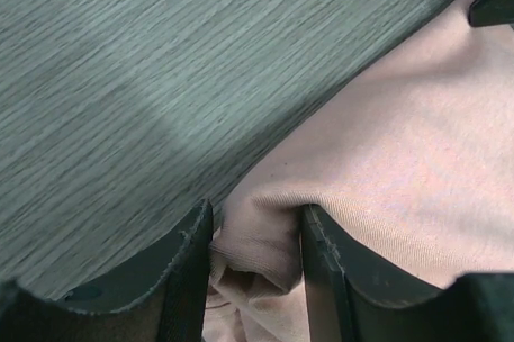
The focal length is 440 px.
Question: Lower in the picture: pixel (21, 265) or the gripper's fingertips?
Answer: Pixel (21, 265) is lower in the picture.

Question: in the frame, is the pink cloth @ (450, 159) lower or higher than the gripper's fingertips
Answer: In the frame, the pink cloth @ (450, 159) appears higher than the gripper's fingertips.

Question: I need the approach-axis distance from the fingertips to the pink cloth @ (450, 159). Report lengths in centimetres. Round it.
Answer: Along where the gripper points, the separation between its tips and the pink cloth is 3 cm.

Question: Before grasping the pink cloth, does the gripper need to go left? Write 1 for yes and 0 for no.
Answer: 0

